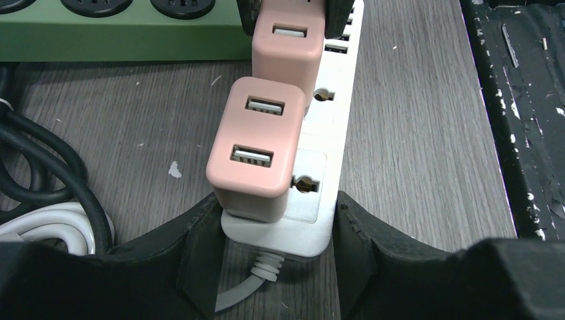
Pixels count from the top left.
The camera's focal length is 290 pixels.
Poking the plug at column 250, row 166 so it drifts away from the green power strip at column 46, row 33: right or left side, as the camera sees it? left
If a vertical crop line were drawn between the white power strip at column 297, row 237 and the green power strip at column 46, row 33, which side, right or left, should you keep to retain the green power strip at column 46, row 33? left
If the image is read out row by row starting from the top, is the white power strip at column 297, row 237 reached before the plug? no
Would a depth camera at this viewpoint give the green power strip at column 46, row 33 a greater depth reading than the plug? yes
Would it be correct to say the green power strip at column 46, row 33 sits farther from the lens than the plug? yes
